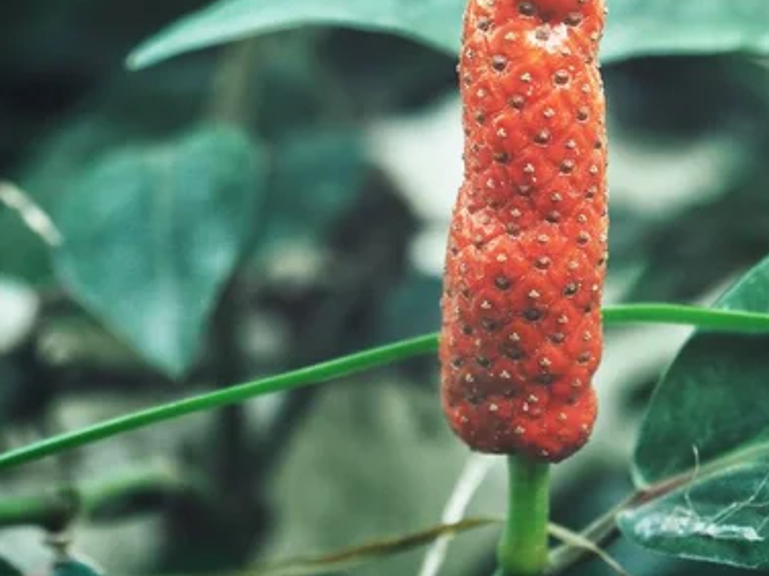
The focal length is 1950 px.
The camera sees the curved stem @ (526, 517) at a depth of 5 inches.
The estimated depth of the long pepper fruit from the camera is 5 inches.
The z-distance from the camera to the blurred leaf @ (160, 237) is 8 inches.
Point (753, 219) has a depth from the camera of 10 inches.
